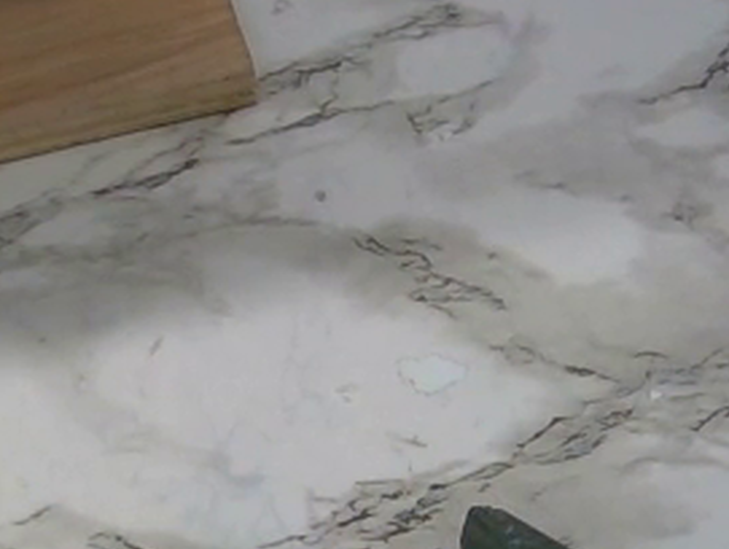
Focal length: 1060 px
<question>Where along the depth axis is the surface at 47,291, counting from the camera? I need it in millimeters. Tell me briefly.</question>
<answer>The surface at 47,291 lies at roughly 268 mm from the camera.</answer>
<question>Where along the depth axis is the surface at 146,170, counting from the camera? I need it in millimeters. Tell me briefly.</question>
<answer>The surface at 146,170 lies at roughly 297 mm from the camera.</answer>
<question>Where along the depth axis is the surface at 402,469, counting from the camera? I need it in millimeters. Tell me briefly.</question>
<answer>The surface at 402,469 lies at roughly 234 mm from the camera.</answer>
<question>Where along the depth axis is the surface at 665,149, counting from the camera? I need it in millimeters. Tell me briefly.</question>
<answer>The surface at 665,149 lies at roughly 298 mm from the camera.</answer>
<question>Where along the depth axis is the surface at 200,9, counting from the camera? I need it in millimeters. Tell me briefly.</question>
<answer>The surface at 200,9 lies at roughly 322 mm from the camera.</answer>
